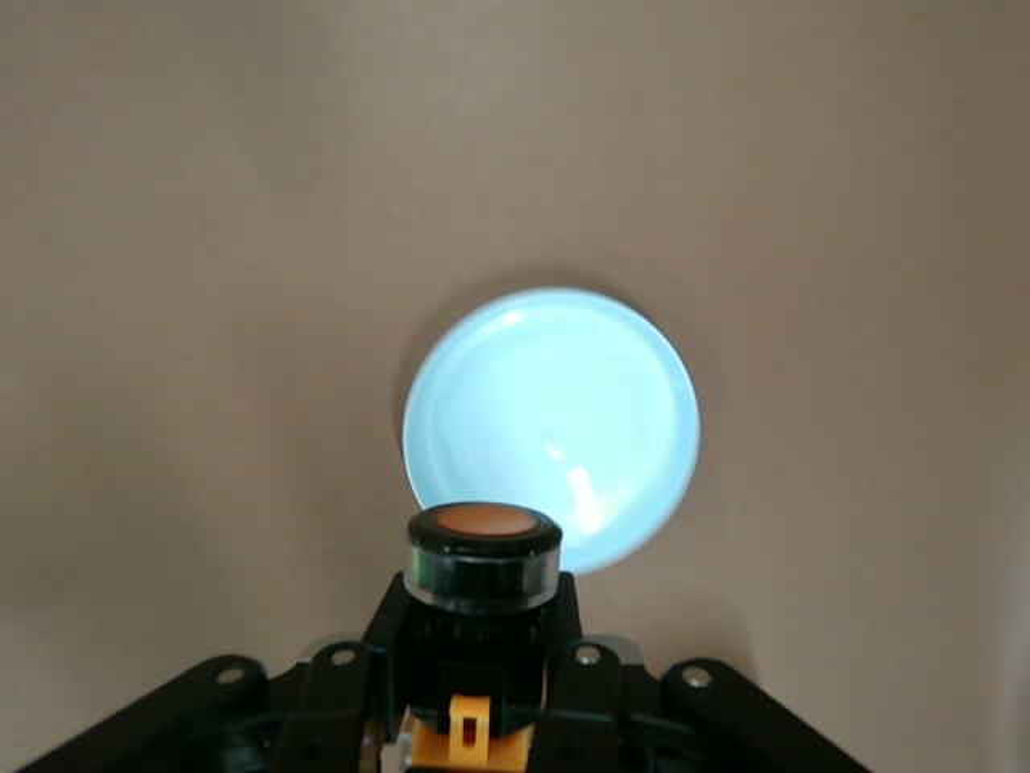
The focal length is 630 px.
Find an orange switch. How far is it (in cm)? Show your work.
Location: (480, 570)
Endpoints: (410, 555), (559, 561)
Size in pixels = √((559 - 410)² + (561 - 555)²) = 149 px
Actual size ≈ 3.4 cm
Distance from the camera = focal length × actual size / size in pixels = 630 × 3.4 / 149 = 14.4 cm
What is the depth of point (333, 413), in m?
0.387
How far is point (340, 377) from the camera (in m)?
0.382
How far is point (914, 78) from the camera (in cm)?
37.8
